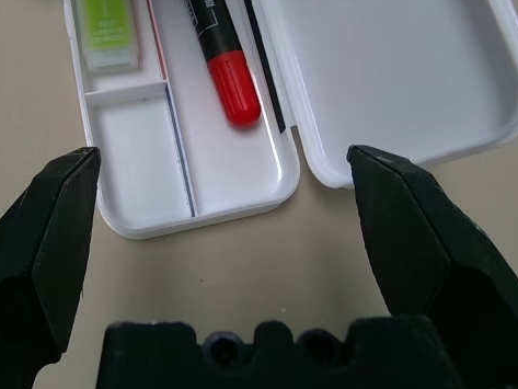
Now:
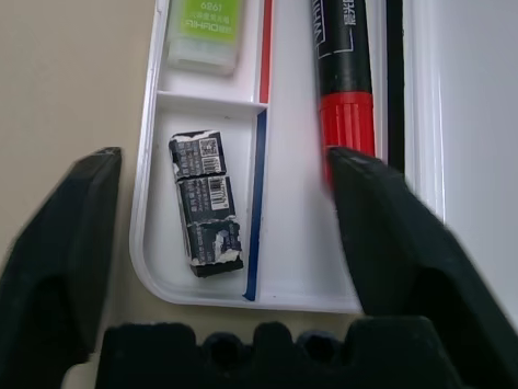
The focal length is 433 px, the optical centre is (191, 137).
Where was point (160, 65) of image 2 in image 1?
[84, 76]
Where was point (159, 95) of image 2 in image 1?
[88, 96]
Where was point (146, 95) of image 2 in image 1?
[80, 100]
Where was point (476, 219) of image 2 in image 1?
[332, 112]
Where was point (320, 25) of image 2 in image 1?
[192, 13]
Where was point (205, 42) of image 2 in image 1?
[110, 49]
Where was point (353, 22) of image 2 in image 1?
[212, 4]
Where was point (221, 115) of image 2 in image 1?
[140, 98]
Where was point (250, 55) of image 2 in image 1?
[148, 49]
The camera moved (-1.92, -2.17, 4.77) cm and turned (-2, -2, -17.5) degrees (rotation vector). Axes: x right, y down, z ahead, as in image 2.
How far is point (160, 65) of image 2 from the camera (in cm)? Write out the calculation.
Same point in image 1: (84, 76)
Lens distortion: small
With the camera's turn undone = (84, 76) rotated by (2, 2, 17.5) degrees = (125, 34)
Disparity in x = 125 - 160 = -35 px
Pixels from centre = 125 - 191 = -66 px
Depth = (focal length · move right - pixels from centre · move ahead) / disparity = (433 · (-1.92) - (-66) · 4.77) / (-35) = (-831.36 - (-314.82)) / (-35) = -516.54 / (-35) = 14.8 cm
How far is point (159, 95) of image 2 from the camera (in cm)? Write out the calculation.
Same point in image 1: (88, 96)
Lens distortion: small
With the camera's turn undone = (88, 96) rotated by (2, 2, 17.5) degrees = (122, 54)
Disparity in y = 54 - 95 = -41 px
Pixels from centre = 54 - 137 = -83 px
Depth = (focal length · move down - pixels from centre · move ahead) / disparity = (433 · (-2.17) - (-83) · 4.77) / (-41) = (-939.61 - (-395.91)) / (-41) = -543.7 / (-41) = 13.3 cm
